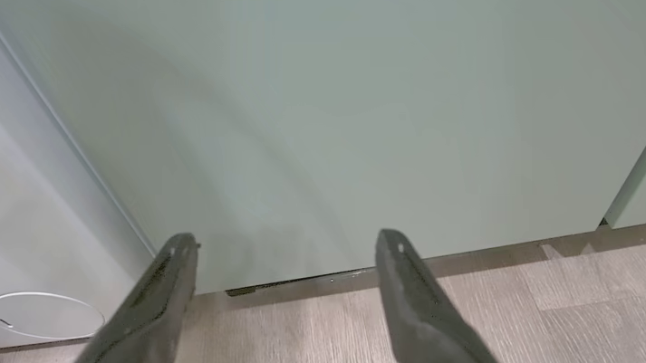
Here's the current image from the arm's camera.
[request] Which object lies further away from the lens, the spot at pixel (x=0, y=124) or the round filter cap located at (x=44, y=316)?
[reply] The round filter cap located at (x=44, y=316).
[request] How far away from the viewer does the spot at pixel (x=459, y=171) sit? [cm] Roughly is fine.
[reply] About 36 centimeters.
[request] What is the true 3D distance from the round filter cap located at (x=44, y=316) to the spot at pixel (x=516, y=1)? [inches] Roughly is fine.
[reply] About 20 inches.
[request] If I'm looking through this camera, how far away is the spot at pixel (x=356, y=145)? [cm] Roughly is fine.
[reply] About 32 centimeters.
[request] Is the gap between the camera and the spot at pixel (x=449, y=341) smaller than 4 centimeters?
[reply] No.
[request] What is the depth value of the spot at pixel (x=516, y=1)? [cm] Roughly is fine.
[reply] About 25 centimeters.
